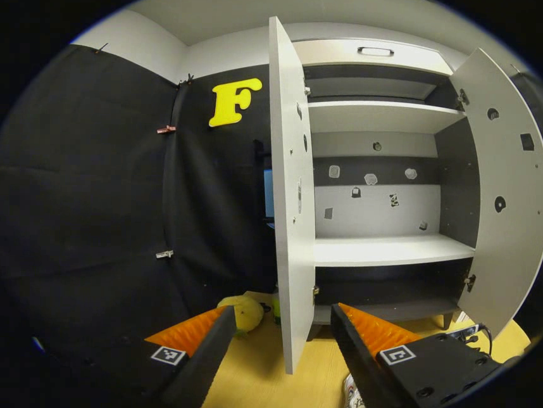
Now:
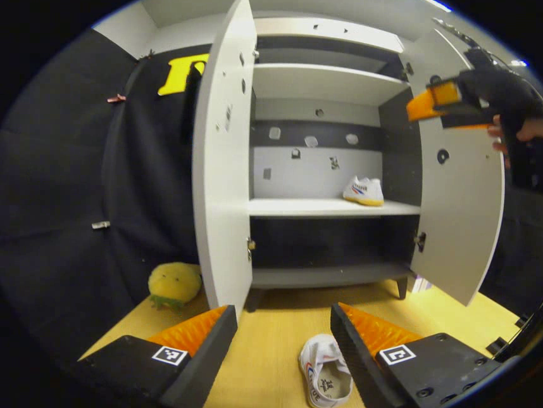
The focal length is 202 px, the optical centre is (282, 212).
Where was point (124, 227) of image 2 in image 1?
[187, 256]
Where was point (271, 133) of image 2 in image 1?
[330, 172]
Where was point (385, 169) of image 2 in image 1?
[444, 203]
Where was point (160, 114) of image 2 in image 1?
[215, 147]
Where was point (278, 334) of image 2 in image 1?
[331, 364]
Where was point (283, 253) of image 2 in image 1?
[342, 291]
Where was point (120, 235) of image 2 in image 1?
[183, 264]
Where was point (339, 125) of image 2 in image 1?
[397, 159]
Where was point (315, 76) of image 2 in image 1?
[372, 113]
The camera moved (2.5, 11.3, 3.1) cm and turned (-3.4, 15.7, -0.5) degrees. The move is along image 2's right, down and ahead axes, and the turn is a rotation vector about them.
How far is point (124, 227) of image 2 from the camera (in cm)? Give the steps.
Match in image 1: (187, 256)
Lens distortion: too large to triangulate
Depth by eye ≈ 75.5 cm
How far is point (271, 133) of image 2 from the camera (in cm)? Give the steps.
Match in image 1: (330, 172)
Lens distortion: too large to triangulate
Depth by eye ≈ 68.4 cm
